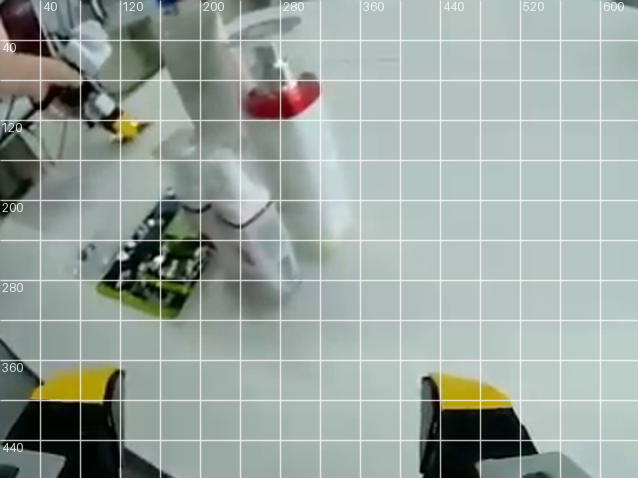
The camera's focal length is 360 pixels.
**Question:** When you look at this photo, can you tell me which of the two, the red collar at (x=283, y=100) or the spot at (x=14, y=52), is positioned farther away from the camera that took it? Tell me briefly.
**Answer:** The spot at (x=14, y=52) lies farther out.

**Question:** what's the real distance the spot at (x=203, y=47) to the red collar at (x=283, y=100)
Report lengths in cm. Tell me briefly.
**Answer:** Around 5.5 centimetres.

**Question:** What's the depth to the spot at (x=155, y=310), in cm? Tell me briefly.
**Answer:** Close to 26.1 centimetres.

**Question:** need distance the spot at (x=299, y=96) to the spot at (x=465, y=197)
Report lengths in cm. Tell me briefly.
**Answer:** ~16.9 centimetres

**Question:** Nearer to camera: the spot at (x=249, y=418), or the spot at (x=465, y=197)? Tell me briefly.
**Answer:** The spot at (x=249, y=418) is nearer the lens.

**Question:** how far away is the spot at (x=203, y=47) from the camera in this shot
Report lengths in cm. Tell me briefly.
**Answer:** Close to 17.1 centimetres.

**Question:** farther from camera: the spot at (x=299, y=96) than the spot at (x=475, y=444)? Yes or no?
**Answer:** yes

